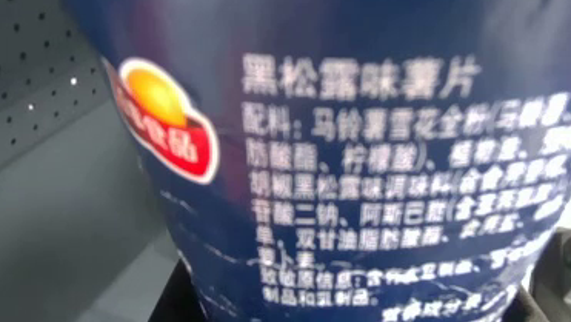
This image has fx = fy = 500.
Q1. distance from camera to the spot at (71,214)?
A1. 429 mm

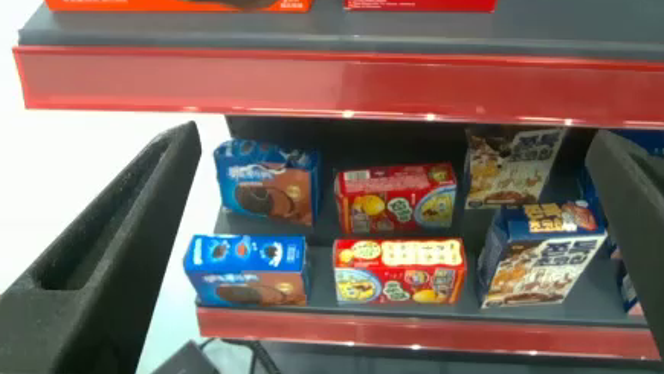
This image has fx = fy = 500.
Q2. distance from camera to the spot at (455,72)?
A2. 290 mm

